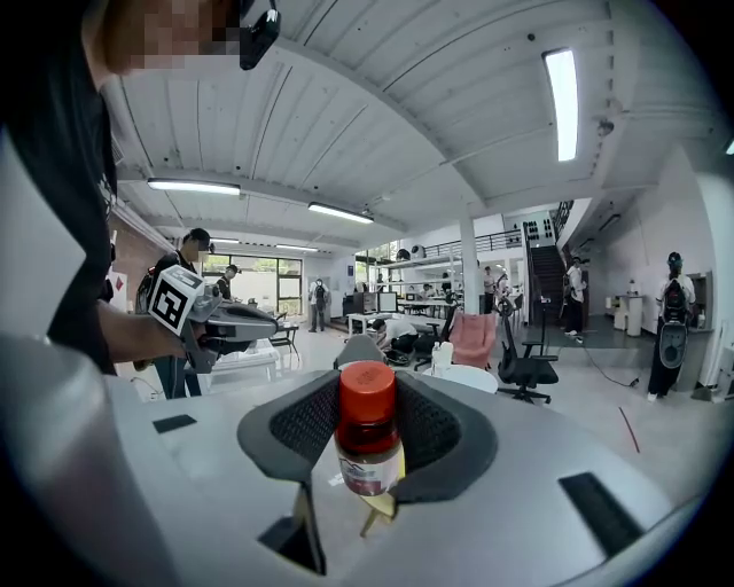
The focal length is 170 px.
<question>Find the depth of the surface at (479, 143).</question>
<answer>It's 1.446 m away.</answer>
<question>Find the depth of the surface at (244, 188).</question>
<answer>It's 2.002 m away.</answer>
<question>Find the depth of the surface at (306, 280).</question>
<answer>It's 5.499 m away.</answer>
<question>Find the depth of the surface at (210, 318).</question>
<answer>It's 0.207 m away.</answer>
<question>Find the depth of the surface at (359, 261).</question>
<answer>It's 5.595 m away.</answer>
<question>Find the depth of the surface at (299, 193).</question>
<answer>It's 2.536 m away.</answer>
